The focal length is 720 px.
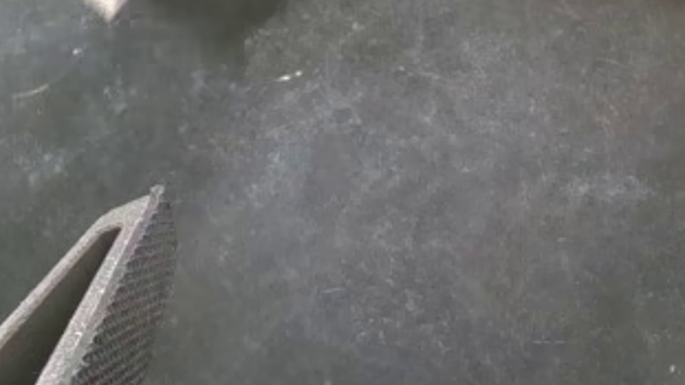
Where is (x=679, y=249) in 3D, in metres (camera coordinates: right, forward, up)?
(0.116, 0.238, -0.020)

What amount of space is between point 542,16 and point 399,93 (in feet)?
0.21

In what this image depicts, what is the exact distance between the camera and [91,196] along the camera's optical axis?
1.018 ft

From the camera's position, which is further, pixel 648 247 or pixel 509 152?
pixel 509 152

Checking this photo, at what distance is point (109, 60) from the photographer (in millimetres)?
338

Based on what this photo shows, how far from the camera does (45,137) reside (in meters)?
0.33

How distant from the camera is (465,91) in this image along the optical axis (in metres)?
0.28

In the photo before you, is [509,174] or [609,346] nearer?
[609,346]

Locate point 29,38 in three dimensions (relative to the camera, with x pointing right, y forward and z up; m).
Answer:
(-0.148, 0.356, 0.073)

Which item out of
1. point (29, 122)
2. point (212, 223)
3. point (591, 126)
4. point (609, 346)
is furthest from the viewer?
point (29, 122)

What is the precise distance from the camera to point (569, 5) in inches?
11.35

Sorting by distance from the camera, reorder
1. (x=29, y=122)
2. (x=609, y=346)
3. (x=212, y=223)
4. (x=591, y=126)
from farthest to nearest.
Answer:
1. (x=29, y=122)
2. (x=212, y=223)
3. (x=591, y=126)
4. (x=609, y=346)

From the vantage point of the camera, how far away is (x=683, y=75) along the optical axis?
0.866ft

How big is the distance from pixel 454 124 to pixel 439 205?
0.04m

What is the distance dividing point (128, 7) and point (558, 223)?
22.3 cm

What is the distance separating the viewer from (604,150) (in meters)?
0.26

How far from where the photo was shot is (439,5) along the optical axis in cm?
30.5

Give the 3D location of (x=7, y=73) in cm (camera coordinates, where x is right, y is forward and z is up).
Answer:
(-15.7, 35.0, 5.5)

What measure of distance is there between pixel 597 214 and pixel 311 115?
4.74 inches

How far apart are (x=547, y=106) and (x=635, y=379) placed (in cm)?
10.6

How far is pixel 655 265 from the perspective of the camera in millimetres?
238

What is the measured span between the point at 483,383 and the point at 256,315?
0.09 metres

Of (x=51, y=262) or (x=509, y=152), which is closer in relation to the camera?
(x=509, y=152)
